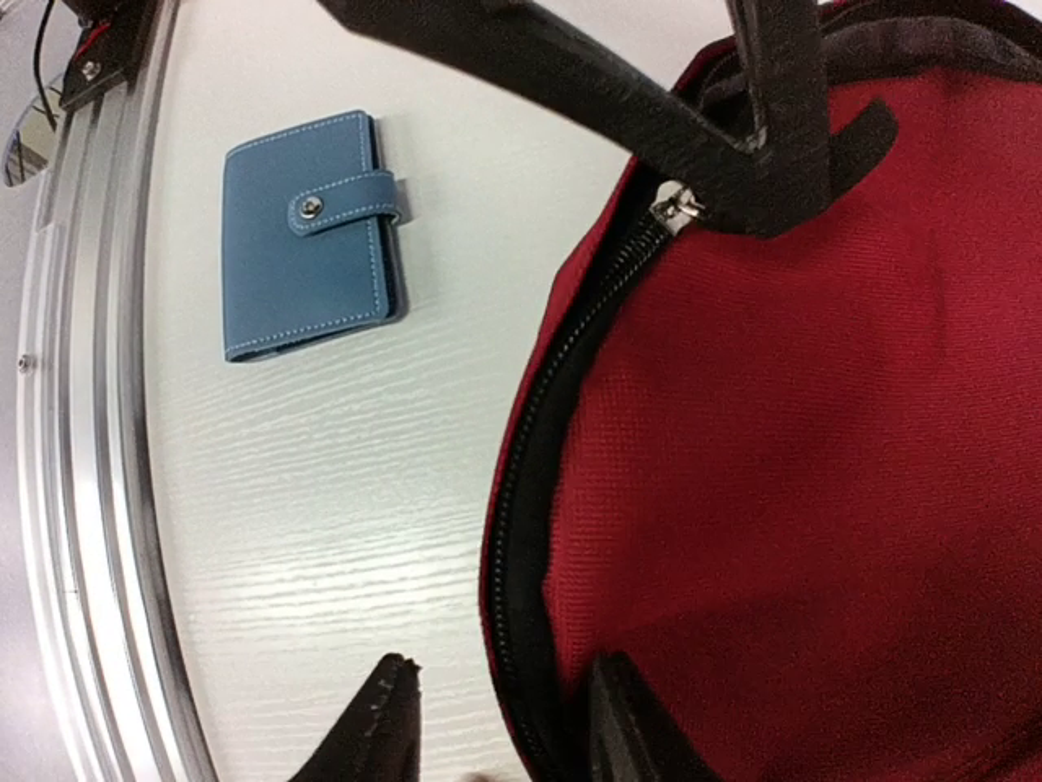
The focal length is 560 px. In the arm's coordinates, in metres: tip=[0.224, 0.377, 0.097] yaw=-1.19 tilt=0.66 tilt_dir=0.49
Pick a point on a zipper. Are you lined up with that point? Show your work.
Zipper: pixel (518, 489)
Going straight down, the gripper lands at: (522, 669)
Offset right in the image ≈ 0.000 m
Offset up in the image ≈ 0.035 m
Image right, in the arm's axes = (cos(yaw), sin(yaw)) = (cos(-1.19), sin(-1.19)) = (0.372, -0.928)
Image up, in the arm's axes = (-sin(yaw), cos(yaw)) = (0.928, 0.372)
Move = offset right × image right + offset up × image up = 0.000 × (0.372, -0.928) + 0.035 × (0.928, 0.372) = (0.032, 0.013) m
Goal = tip + move = (0.224, 0.377) + (0.032, 0.013) = (0.256, 0.390) m
Length of the move = √(0.032² + 0.013²) = 0.035 m
Lined up (within 0.02 m)? 0.035 ≥ 0.02, so no
